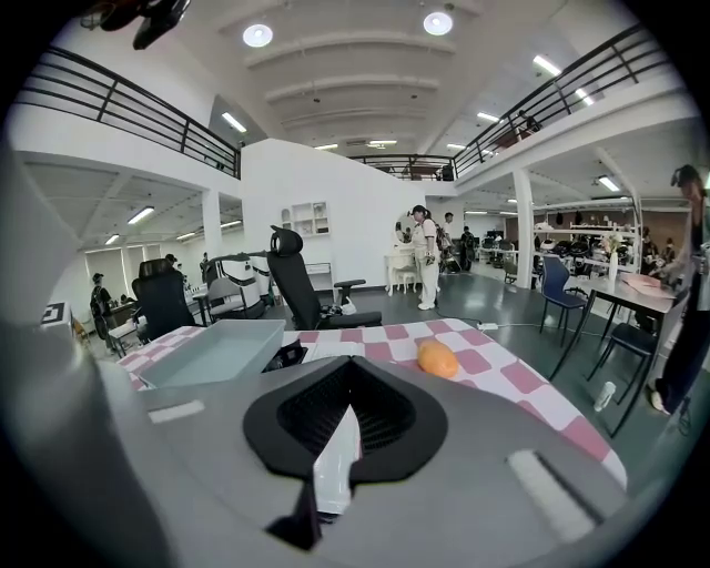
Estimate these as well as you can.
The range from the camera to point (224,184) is 2.78 m.
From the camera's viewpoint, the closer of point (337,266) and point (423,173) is point (337,266).
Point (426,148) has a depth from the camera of 6.21 m.
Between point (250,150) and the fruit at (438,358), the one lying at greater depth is point (250,150).
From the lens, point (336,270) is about 3.46 m away.
